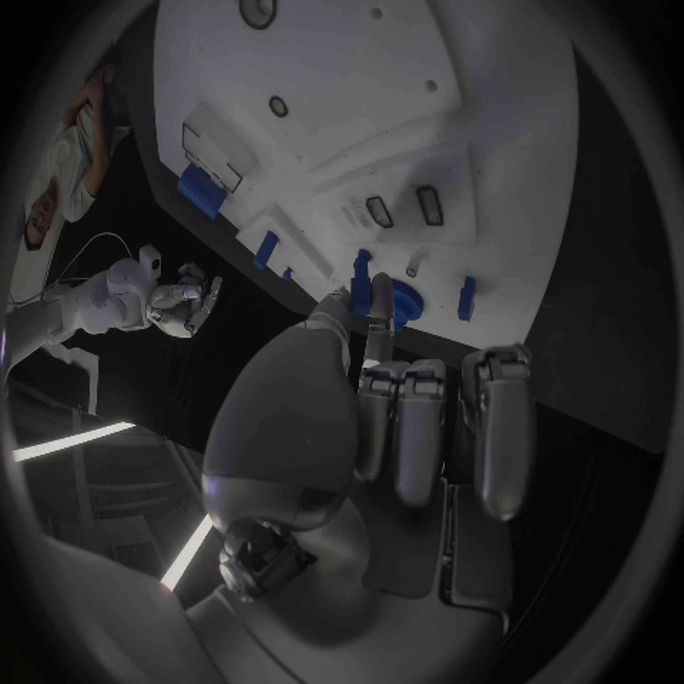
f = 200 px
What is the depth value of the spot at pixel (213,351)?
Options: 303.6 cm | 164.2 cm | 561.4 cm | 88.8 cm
88.8 cm
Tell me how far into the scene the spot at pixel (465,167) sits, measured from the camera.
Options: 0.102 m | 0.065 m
0.065 m
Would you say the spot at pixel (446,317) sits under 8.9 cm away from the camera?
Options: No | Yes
No
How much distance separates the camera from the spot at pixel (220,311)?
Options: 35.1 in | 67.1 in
35.1 in
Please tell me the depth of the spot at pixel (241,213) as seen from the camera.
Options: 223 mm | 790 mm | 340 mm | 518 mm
223 mm
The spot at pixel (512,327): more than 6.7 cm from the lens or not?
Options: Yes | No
Yes
